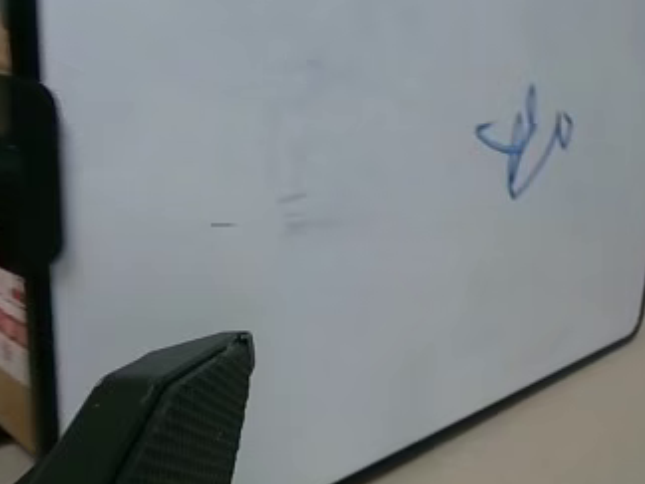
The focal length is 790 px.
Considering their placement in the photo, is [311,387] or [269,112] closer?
[269,112]

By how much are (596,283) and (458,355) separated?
0.309 ft

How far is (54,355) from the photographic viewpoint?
5.90 inches

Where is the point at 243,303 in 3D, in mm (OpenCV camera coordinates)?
(-17, 14, 178)

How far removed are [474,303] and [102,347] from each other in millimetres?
128

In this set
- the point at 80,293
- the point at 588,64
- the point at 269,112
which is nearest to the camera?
the point at 80,293

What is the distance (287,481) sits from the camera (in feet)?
0.661

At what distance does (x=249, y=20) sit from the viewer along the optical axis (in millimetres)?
165

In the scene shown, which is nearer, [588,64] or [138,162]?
[138,162]

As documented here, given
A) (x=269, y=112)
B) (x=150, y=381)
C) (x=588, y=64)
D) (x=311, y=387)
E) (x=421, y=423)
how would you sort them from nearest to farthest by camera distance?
(x=150, y=381)
(x=269, y=112)
(x=311, y=387)
(x=421, y=423)
(x=588, y=64)

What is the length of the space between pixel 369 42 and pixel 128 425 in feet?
0.447

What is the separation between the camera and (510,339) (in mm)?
269

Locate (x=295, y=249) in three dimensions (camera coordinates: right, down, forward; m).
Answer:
(-0.006, 0.002, 0.187)

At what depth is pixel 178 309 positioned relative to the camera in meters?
0.166

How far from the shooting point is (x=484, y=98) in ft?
0.748

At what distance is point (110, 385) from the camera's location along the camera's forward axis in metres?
0.081

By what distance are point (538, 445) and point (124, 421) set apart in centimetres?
21.3

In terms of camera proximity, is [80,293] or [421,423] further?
[421,423]

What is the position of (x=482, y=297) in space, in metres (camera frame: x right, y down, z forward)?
(0.052, 0.018, 0.249)

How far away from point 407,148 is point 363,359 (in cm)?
5.8

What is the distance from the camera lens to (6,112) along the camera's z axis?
133 mm

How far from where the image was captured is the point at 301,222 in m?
0.186
